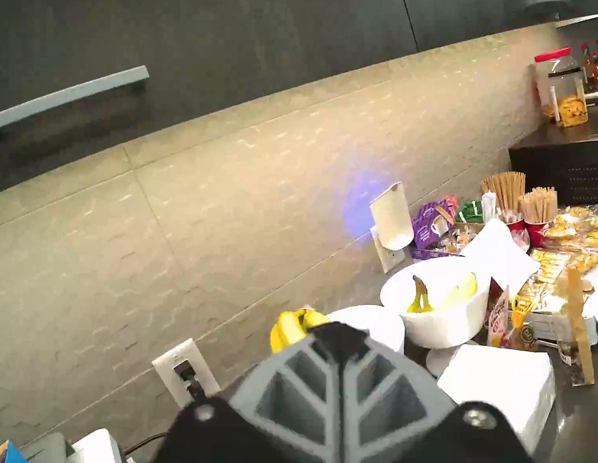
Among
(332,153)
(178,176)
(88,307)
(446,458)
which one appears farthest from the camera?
(332,153)

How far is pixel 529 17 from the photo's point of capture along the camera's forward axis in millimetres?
566

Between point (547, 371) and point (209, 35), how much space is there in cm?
66.7

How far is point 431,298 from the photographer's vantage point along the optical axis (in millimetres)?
800

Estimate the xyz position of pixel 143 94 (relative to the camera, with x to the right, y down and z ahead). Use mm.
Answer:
(-114, -100, 281)

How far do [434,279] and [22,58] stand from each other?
2.604ft

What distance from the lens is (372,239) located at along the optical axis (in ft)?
2.877

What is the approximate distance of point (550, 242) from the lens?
2.942ft

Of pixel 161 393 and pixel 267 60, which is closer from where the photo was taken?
pixel 267 60

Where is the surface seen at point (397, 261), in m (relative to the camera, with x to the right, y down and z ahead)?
(0.237, 0.073, 0.919)

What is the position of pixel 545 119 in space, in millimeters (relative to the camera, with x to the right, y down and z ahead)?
(898, -416, 1278)

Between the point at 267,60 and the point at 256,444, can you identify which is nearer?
the point at 256,444

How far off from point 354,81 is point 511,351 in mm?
631

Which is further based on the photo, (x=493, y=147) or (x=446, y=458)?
(x=493, y=147)

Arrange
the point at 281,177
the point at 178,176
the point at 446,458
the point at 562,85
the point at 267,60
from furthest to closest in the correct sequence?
1. the point at 562,85
2. the point at 281,177
3. the point at 178,176
4. the point at 267,60
5. the point at 446,458

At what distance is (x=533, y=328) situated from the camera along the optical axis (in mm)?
707

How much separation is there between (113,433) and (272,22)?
2.131 ft

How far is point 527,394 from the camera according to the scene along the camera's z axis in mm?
545

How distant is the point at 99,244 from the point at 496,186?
1.037 m

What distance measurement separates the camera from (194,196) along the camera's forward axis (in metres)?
0.663

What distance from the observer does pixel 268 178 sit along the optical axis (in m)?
0.731

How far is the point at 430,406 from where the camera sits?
0.078 m

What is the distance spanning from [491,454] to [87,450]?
560 millimetres
